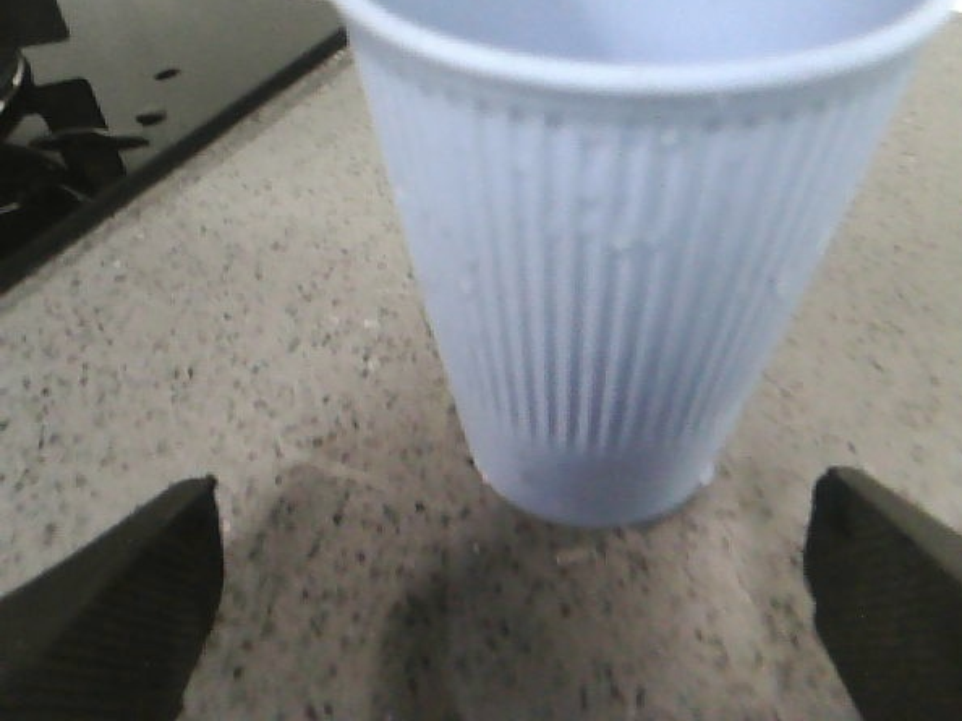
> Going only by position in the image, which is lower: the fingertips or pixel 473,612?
In the image, pixel 473,612 appears lower than the fingertips.
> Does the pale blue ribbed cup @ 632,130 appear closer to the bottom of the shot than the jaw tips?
No.
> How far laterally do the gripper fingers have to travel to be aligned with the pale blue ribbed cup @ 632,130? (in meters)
Looks like 0.010 meters right.
